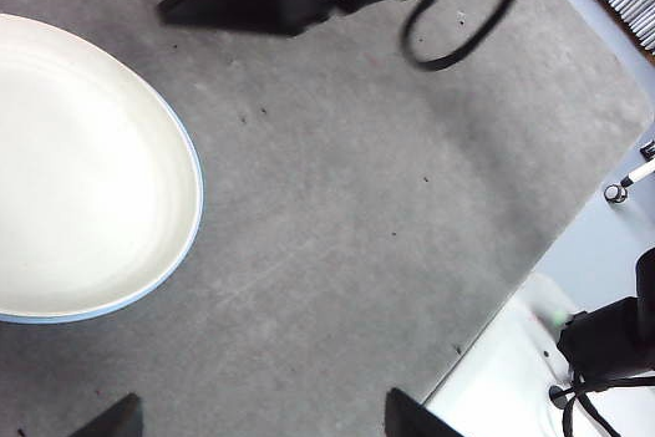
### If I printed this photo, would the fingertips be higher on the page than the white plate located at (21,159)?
No.

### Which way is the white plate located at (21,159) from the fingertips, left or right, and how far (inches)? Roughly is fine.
5 inches to the left.

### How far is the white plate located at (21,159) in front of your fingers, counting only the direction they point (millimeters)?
211 millimeters.

